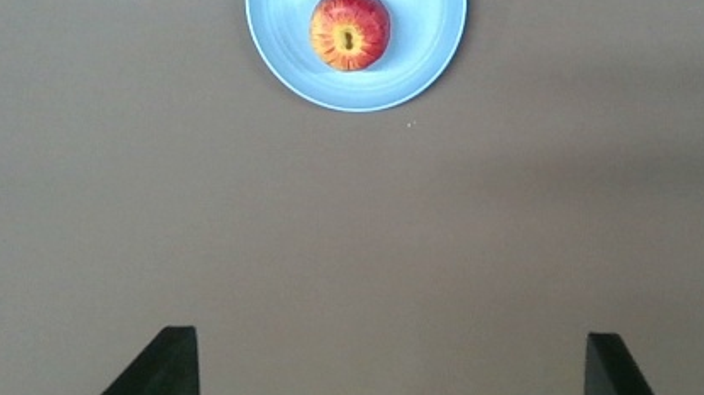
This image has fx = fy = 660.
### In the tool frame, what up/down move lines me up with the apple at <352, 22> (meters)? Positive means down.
-0.111

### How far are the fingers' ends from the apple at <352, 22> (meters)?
0.420

